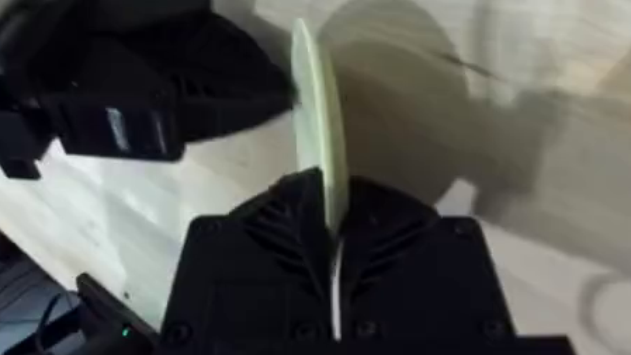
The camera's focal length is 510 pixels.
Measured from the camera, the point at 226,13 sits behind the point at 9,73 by 3.5 in.
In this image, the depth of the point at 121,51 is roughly 8.9 in.
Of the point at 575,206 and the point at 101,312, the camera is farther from the point at 101,312.
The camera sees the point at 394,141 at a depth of 9.9 in.
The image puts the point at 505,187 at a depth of 8.9 in.
